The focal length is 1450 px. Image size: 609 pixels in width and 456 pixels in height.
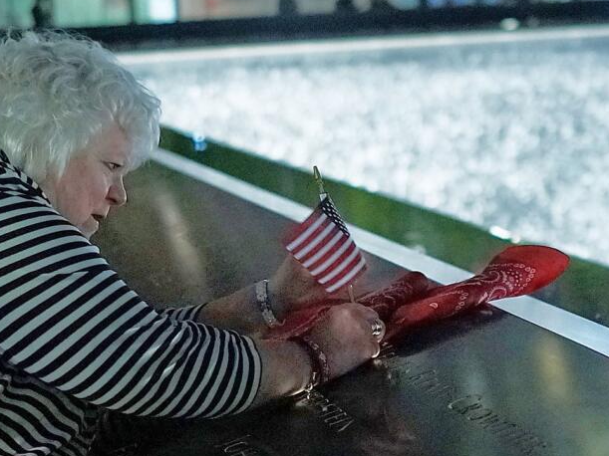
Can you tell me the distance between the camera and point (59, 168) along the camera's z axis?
6.29 feet

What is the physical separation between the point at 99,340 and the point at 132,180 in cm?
424

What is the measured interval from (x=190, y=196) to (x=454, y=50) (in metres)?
14.3

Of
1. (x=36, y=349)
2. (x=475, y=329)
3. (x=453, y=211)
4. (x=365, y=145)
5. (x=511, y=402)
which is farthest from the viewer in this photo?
(x=365, y=145)

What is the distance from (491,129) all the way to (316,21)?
996cm

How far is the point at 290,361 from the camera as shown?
88.8 inches

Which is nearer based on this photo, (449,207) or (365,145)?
(449,207)

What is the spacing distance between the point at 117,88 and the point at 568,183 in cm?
1003

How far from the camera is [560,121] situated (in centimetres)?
1429

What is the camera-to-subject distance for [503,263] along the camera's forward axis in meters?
3.13

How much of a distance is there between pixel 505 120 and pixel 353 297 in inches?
478

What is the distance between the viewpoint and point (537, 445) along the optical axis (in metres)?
2.07

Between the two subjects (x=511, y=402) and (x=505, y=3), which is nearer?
(x=511, y=402)

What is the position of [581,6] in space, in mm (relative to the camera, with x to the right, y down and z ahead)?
(4544, -3631, 24163)

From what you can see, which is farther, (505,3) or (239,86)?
(505,3)

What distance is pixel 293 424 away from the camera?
2273 millimetres

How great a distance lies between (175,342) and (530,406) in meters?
0.66

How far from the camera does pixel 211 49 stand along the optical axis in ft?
69.6

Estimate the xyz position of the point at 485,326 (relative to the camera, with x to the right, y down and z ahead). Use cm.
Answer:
(36, 19, 285)

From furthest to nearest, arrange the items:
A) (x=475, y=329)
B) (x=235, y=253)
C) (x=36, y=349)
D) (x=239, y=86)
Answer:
(x=239, y=86) → (x=235, y=253) → (x=475, y=329) → (x=36, y=349)

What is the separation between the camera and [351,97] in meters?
17.2

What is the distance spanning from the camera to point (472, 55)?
19122 mm

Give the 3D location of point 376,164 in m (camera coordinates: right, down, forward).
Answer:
(0.64, -0.57, 13.12)
